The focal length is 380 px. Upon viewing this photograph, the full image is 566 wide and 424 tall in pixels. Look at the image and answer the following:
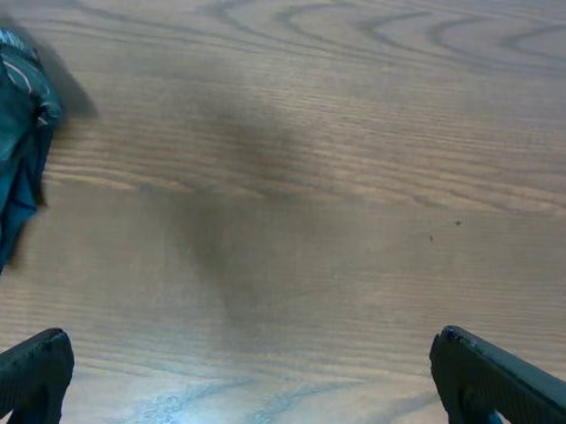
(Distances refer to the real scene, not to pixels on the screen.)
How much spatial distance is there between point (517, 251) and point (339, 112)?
0.819 feet

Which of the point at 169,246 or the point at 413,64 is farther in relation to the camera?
the point at 413,64

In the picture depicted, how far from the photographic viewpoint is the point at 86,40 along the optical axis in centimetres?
44.4

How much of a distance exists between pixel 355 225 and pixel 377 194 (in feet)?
0.151

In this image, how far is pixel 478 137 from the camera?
478mm

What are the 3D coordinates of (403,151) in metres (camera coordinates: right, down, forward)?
(0.139, -0.070, 0.455)

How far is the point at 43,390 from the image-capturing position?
79 mm

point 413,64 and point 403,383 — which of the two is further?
point 413,64

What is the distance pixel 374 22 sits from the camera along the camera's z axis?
51.5cm

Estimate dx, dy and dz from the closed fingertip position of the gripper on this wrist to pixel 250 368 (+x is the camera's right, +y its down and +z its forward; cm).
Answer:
(-2.2, 11.1, 25.8)

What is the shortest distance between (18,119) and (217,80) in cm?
22.8

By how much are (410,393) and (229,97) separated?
36.6 cm

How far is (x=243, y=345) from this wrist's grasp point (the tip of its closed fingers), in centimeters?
28.1

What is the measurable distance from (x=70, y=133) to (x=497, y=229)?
48.2 cm

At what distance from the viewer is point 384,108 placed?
472 millimetres

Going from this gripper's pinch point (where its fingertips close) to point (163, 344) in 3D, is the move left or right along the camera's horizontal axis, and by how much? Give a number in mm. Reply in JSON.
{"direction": "left", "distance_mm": 103}

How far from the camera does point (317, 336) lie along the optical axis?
1.221ft

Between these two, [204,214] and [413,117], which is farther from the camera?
[413,117]

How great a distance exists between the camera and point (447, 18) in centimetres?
53.7

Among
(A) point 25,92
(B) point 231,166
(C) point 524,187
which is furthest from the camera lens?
(C) point 524,187

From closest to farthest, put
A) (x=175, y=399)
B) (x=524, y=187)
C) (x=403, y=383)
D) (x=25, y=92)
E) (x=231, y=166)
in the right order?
(x=25, y=92) < (x=175, y=399) < (x=403, y=383) < (x=231, y=166) < (x=524, y=187)

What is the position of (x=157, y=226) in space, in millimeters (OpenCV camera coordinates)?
(-128, 15, 382)

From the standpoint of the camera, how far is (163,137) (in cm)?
41.6

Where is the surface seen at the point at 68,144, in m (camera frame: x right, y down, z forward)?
(-0.232, -0.074, 0.397)

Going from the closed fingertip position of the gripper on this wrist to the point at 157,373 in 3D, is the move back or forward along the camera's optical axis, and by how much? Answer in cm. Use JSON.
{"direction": "forward", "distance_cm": 24.4}

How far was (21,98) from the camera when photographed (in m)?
0.291

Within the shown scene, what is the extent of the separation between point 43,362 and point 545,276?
0.485m
